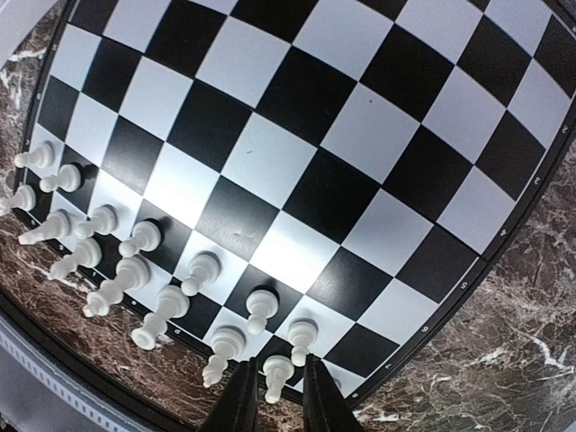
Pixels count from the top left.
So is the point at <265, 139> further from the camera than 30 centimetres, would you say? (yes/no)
No.
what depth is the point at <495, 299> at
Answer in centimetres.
15.1 centimetres.
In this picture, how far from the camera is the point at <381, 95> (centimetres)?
11.6 centimetres.
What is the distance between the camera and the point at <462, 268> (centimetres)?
13.3 centimetres.
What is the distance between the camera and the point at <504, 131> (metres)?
0.110 metres.
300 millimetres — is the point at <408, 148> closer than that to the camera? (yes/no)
Yes.
